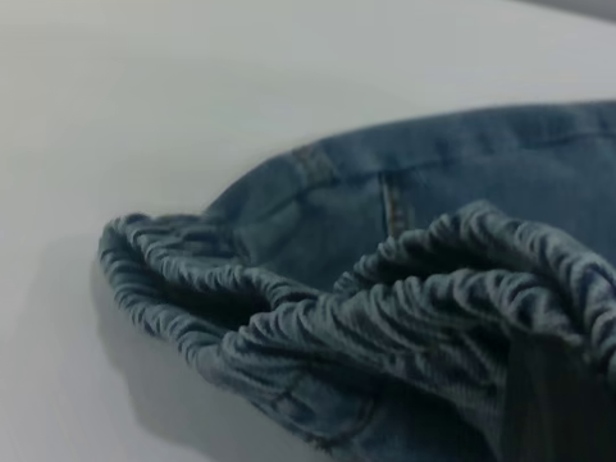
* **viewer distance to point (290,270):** 12.1 in
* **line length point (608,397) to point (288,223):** 8.3 in
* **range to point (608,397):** 4.3 in
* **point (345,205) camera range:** 12.8 in
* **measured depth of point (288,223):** 12.4 in
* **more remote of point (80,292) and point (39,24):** Point (39,24)
